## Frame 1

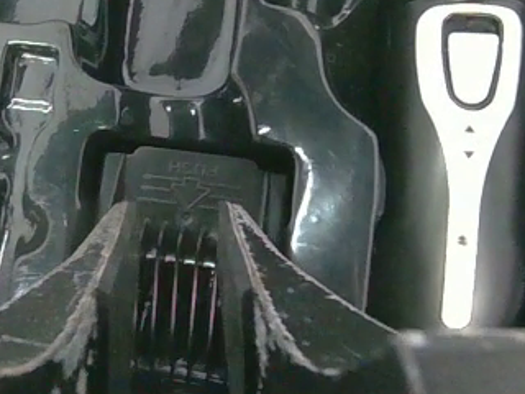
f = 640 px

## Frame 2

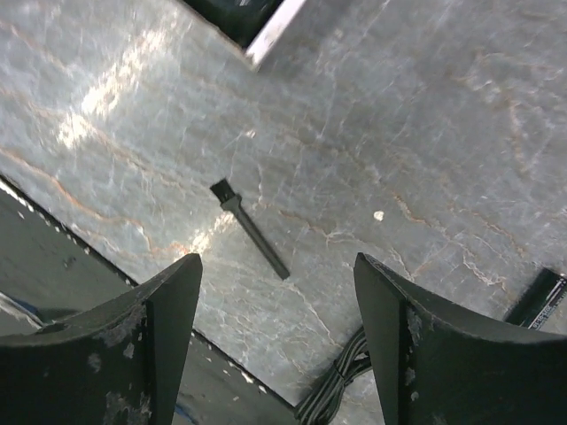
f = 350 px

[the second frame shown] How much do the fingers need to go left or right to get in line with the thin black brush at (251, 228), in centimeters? 1.7 centimeters left
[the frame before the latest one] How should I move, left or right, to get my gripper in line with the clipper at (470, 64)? Right
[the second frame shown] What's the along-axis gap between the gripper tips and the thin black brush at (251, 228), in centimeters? 5.6 centimeters
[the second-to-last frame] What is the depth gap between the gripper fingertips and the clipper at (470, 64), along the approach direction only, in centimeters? 2.8 centimeters
